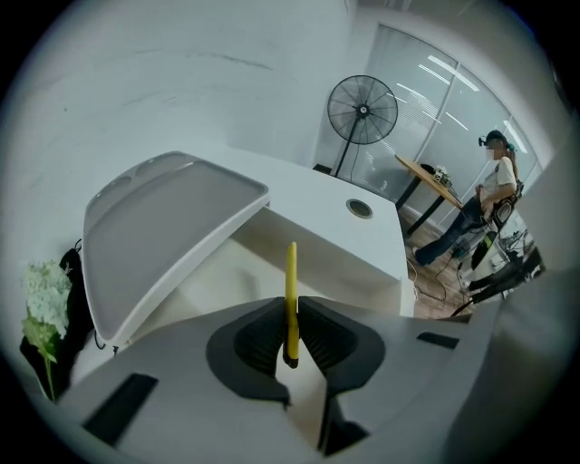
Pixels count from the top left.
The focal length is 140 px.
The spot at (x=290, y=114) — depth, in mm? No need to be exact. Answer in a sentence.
The spot at (x=290, y=114) sits about 719 mm away.
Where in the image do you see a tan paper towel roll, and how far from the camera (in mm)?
This image doesn't seem to have a tan paper towel roll in it.
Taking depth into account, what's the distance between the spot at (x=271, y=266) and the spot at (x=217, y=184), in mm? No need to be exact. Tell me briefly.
~121 mm
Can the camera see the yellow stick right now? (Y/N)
Y.
